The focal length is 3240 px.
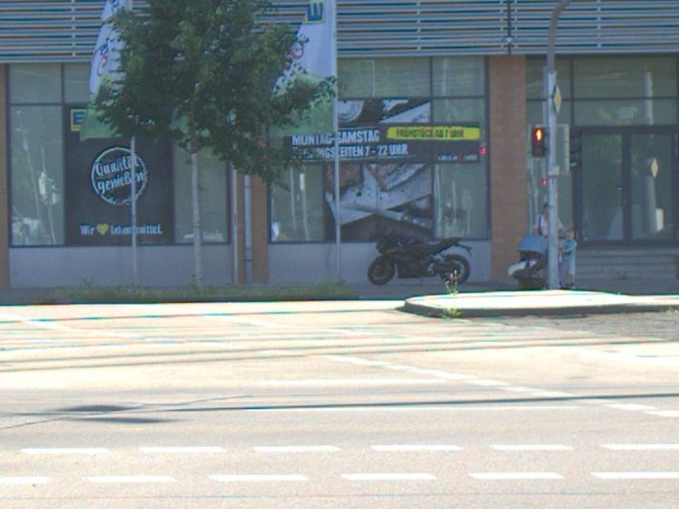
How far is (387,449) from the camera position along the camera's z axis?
19153 mm

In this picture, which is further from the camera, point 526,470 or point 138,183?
point 138,183

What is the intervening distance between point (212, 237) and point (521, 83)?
279 inches

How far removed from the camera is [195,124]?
58158mm

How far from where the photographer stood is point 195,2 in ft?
188

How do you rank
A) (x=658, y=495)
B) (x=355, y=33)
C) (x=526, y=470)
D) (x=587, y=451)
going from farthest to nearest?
(x=355, y=33), (x=587, y=451), (x=526, y=470), (x=658, y=495)

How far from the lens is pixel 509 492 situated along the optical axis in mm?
16860

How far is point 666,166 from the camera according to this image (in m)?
69.1

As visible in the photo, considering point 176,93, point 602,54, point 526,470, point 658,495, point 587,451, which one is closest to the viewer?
point 658,495

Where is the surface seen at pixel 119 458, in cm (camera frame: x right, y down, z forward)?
(-125, 115, 1836)

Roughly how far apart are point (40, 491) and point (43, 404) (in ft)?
21.6

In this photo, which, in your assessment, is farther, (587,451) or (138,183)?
(138,183)

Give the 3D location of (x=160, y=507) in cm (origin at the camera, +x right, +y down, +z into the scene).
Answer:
(-89, 125, 1601)

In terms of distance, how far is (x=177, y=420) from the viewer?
2132 cm

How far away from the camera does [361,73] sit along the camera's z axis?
6460cm

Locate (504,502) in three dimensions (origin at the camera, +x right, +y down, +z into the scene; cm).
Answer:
(83, 124, 1639)

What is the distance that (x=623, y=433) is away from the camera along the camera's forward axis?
20.7 meters

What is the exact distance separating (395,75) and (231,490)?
50528 millimetres

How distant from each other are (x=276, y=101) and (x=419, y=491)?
41109mm

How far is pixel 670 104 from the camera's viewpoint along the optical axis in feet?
227

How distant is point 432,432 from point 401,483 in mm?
3240

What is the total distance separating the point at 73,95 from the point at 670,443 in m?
47.7
